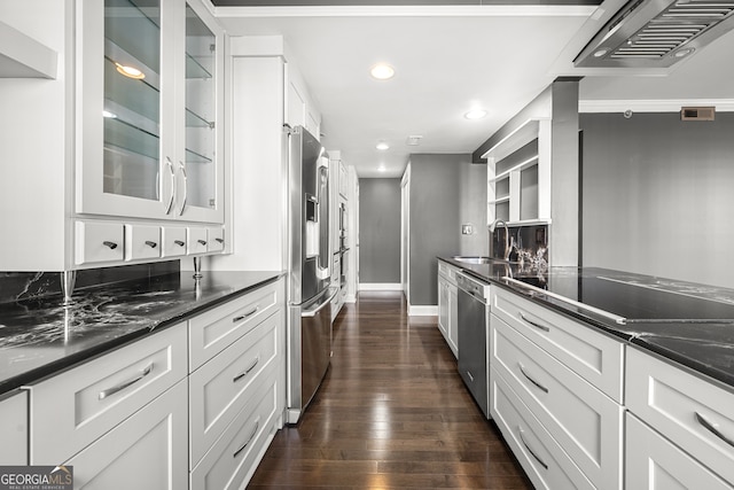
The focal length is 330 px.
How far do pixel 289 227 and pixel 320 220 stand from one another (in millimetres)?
415

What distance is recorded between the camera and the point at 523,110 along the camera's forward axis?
10.2 ft

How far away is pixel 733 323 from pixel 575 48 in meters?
1.80

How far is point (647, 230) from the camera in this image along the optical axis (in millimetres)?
3031

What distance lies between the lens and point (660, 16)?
4.29 ft

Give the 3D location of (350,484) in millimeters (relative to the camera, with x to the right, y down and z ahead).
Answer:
(-80, 1147, 1561)

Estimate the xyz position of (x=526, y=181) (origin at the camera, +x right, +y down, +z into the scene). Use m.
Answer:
(1.66, -0.66, 3.39)

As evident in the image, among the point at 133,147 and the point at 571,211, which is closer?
the point at 133,147

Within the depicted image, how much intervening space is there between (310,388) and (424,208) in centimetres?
344

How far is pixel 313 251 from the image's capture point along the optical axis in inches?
89.3

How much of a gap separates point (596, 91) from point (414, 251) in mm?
2925

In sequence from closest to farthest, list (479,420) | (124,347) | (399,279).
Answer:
1. (124,347)
2. (479,420)
3. (399,279)

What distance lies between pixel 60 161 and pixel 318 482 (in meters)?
1.66

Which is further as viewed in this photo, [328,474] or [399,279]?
[399,279]

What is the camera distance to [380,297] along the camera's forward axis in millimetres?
6434

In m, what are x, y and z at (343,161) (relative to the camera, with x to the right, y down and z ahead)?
(-0.38, -1.37, 5.33)

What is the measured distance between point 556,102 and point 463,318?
1820 mm

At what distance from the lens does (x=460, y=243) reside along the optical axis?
4.99m

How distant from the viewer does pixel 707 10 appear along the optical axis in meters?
1.26

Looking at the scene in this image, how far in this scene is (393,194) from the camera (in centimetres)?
737

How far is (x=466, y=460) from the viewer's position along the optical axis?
5.66ft

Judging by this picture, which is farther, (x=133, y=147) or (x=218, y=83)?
(x=218, y=83)

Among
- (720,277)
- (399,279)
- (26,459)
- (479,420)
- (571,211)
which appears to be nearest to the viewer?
(26,459)
